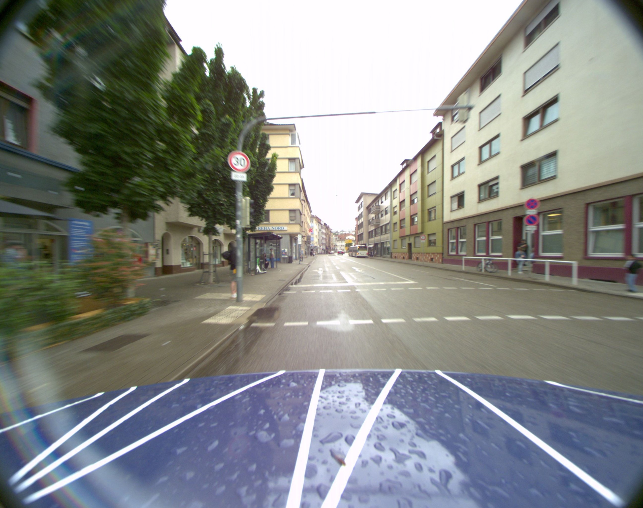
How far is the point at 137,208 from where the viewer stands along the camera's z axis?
5.45 m

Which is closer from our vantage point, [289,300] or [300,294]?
[289,300]

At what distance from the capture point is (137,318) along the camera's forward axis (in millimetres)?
5039

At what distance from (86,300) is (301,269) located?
1561 centimetres

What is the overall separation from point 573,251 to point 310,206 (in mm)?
57478

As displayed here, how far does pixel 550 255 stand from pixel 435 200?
14.4 meters

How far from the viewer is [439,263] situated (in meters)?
24.7

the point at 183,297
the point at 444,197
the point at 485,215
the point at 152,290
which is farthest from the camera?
the point at 444,197

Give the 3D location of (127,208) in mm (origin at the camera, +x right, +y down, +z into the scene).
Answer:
(-4678, -1152, 5418)

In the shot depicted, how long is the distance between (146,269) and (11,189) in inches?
204

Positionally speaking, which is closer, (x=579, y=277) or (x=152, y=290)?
(x=152, y=290)

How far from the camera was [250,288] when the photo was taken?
9.87m

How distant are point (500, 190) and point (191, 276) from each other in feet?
74.6

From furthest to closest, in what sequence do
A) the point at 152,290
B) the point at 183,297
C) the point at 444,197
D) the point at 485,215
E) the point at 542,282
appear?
the point at 444,197
the point at 485,215
the point at 542,282
the point at 152,290
the point at 183,297

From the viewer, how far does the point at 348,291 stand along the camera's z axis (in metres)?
9.22

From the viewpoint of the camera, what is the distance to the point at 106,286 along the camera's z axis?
4341 millimetres

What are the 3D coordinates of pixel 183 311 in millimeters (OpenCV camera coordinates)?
(-3774, 1492, 6102)

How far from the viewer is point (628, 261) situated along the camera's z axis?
818cm

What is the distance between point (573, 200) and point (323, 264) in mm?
20844

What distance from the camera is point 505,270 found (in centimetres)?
1575

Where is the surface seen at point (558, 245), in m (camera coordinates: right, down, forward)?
(13.11, -0.63, 12.54)

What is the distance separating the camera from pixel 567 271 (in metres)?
11.7

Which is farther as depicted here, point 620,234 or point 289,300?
point 620,234
